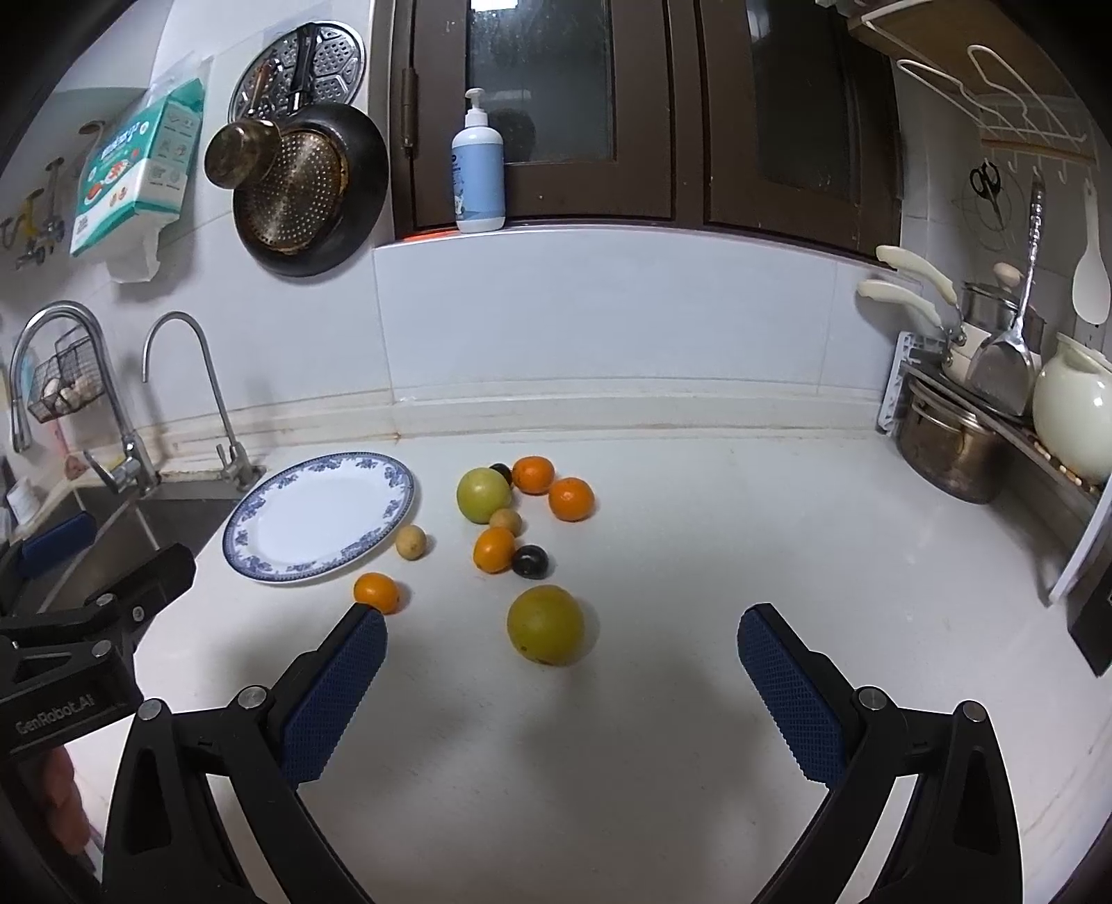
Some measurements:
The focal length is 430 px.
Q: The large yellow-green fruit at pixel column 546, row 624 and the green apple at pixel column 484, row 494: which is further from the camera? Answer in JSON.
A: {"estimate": "green apple"}
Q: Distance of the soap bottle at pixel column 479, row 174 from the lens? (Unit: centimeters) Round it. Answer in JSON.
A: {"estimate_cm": 39}
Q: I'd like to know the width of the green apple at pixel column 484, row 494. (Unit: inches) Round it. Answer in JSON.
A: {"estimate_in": 2}
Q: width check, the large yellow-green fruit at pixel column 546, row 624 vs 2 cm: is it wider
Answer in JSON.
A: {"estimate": true}
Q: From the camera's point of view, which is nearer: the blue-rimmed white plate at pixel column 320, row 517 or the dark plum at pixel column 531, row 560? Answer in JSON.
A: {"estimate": "dark plum"}
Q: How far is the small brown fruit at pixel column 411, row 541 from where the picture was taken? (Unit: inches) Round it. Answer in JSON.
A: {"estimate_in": 13}
